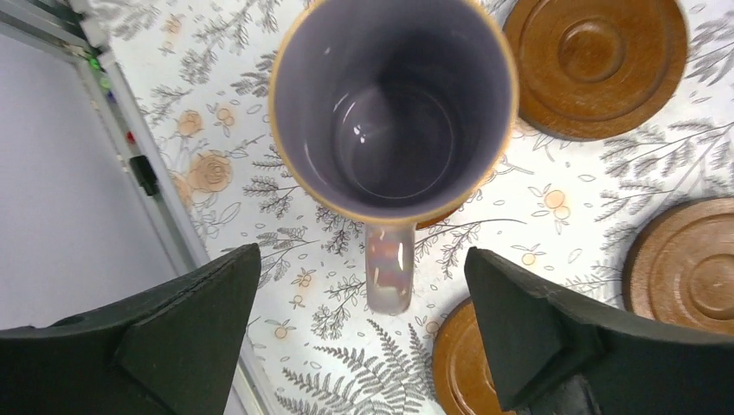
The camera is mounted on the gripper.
Prompt: How far back from the lens is the point at (43, 73)? Measure in centimetres. Format: JSON
Response: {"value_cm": 26.9}

Prompt: Camera distance of the point at (112, 376)? Measure in centimetres. Format: JSON
Response: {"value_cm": 6.5}

Prompt: camera to the point at (91, 209) distance pls
Measure in centimetres. Format: JSON
Response: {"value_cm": 25.6}

Prompt: Tell me how far into the scene the point at (183, 47) sits, measured from the camera. Measure in centimetres. Format: JSON
Response: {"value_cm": 26.1}

Prompt: What's the depth to the point at (552, 87)? Measure in centimetres. Format: JSON
Response: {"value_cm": 23.1}

Prompt: From the camera, how far is the point at (595, 209)? Measure in centimetres. Format: JSON
Response: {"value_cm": 23.9}

Prompt: Estimate depth: the point at (144, 191). Measure in centimetres. Format: JSON
Response: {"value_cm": 30.9}

Prompt: Give me the direct distance from the point at (552, 87) to the point at (43, 73). Measure in centimetres. Format: JSON
Response: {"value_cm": 35.5}

